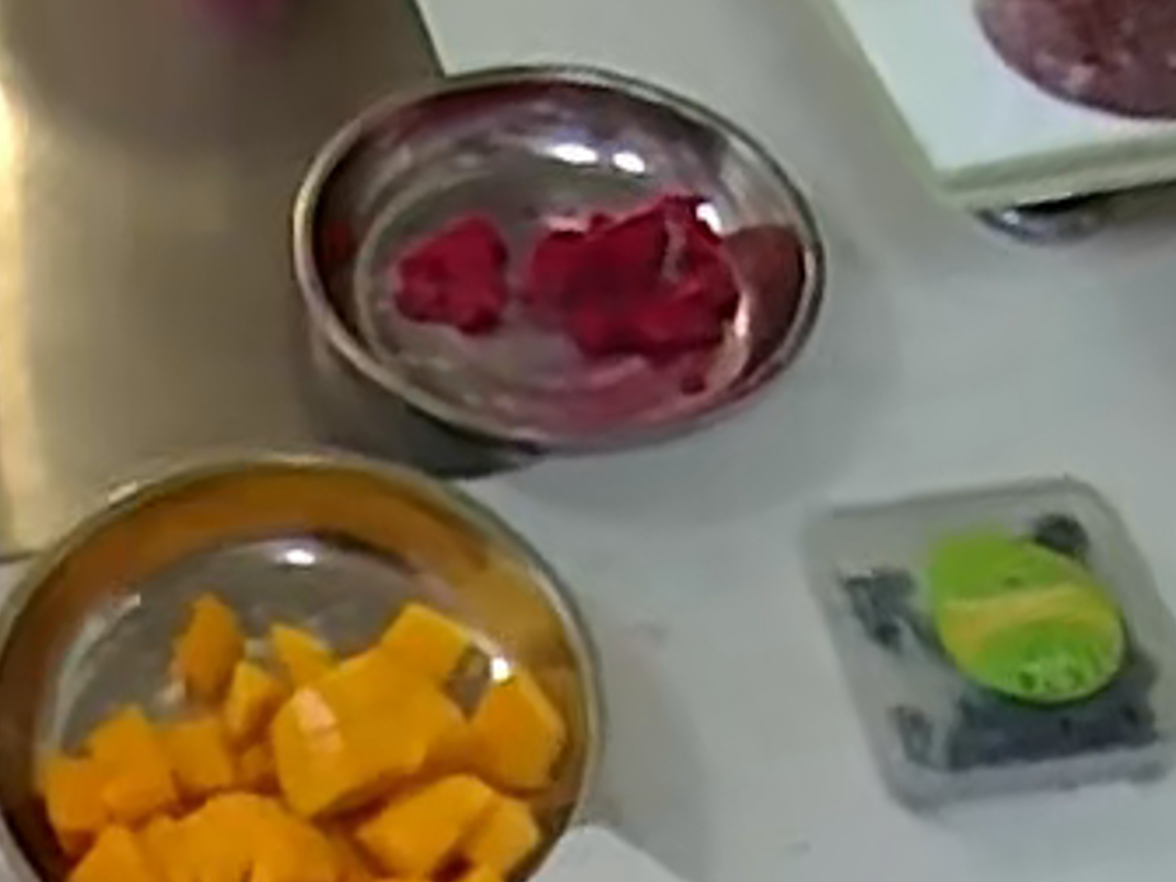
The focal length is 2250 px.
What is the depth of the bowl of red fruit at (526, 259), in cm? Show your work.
Edge pixels: (291, 259), (823, 259)
Physical size ≈ 19.6 cm
Size in the image = 823 − 291 = 532 px
Depth = focal length × physical size ÷ size in the image = 2250 × 19.6 ÷ 532 = 82.9 cm
